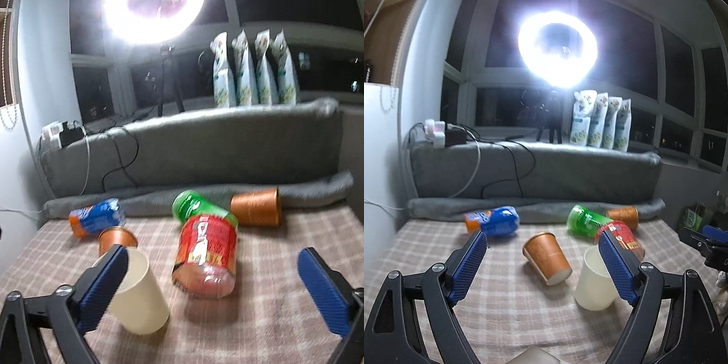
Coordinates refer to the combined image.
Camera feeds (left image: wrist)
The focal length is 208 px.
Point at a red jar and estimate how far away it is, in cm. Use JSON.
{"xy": [207, 256], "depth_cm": 22.9}
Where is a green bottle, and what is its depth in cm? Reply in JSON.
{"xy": [200, 207], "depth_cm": 36.0}
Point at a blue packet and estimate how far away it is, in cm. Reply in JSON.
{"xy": [97, 217], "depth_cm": 39.3}
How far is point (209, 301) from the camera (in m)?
0.25
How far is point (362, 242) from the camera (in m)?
0.28
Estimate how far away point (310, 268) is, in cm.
9.2
